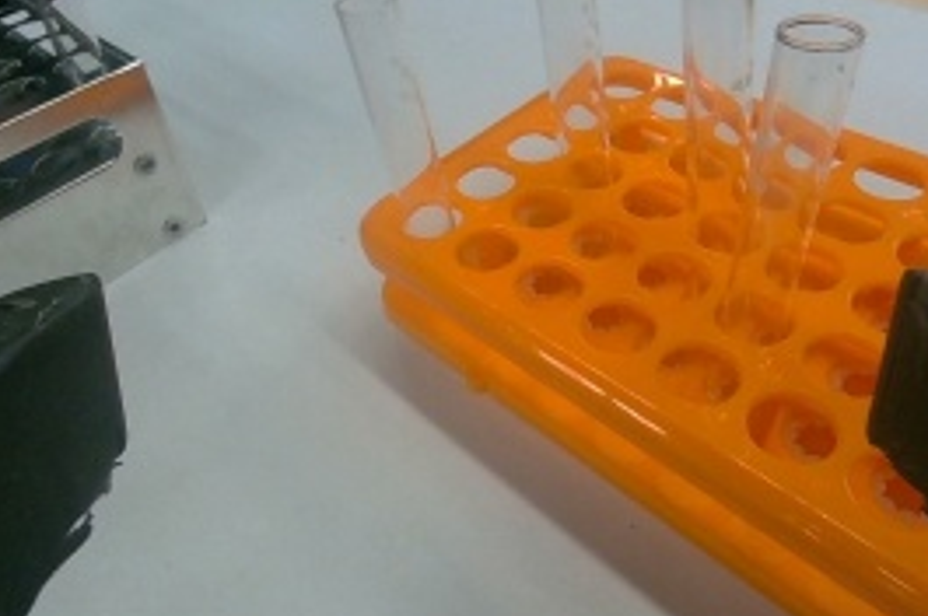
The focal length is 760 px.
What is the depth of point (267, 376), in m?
0.251
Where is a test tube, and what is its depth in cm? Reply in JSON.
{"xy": [821, 40], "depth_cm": 13.6}
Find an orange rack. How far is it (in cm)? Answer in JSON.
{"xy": [558, 295], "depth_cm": 20.1}
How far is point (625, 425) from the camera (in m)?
0.171
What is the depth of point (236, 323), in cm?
27.1
